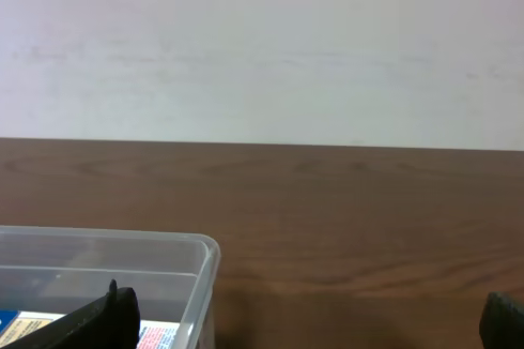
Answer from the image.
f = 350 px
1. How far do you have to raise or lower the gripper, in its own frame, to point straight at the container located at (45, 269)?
8.6 centimeters down.
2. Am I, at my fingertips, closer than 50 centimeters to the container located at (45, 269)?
Yep.
